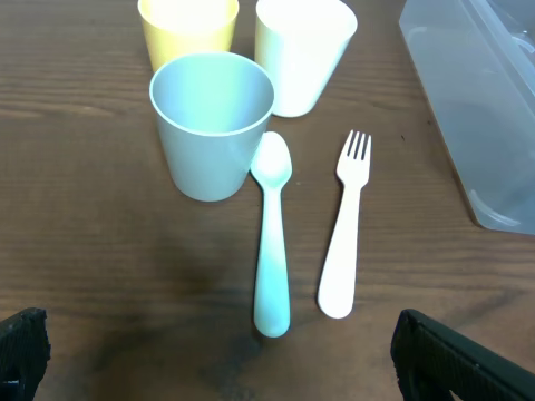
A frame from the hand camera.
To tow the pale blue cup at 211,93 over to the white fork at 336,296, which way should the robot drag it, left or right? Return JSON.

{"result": "right"}

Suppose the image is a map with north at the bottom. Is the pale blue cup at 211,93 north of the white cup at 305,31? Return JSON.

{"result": "yes"}

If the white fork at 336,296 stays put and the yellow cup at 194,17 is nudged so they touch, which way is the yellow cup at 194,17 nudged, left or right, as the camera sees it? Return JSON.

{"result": "right"}

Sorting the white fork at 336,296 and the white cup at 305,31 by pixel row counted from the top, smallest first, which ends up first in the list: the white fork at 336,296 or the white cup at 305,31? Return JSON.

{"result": "the white cup"}

